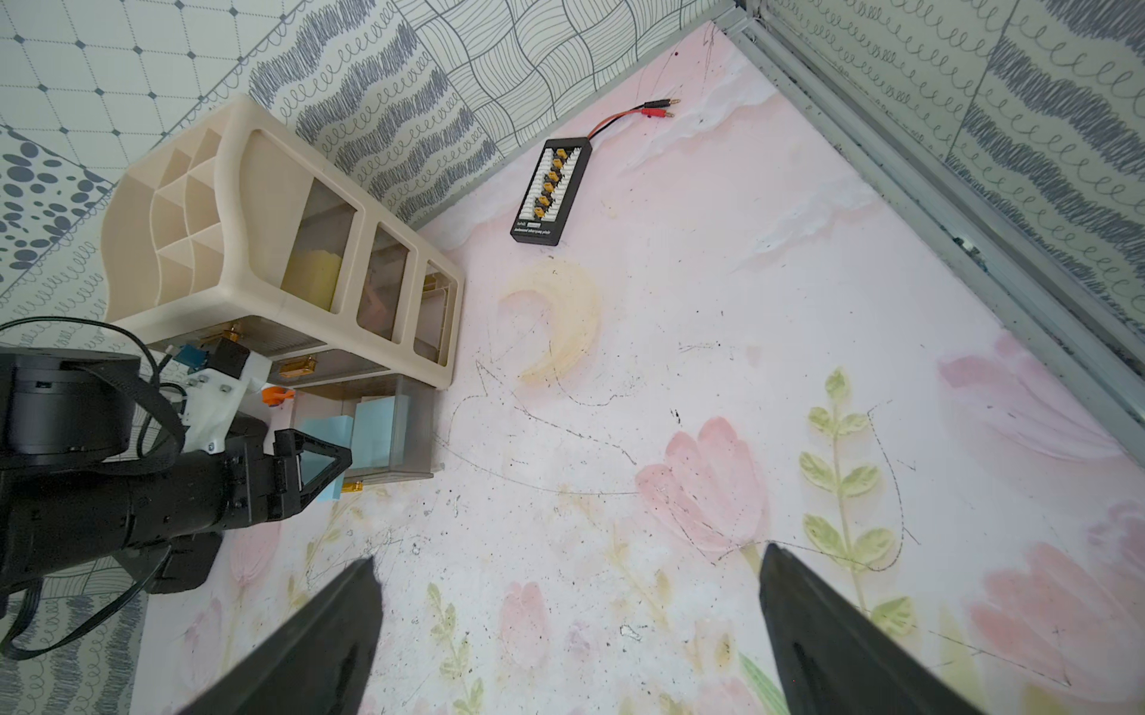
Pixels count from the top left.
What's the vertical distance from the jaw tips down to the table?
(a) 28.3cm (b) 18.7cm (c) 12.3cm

a

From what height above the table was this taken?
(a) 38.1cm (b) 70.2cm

a

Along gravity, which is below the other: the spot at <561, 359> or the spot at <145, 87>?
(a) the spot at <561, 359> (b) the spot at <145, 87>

a

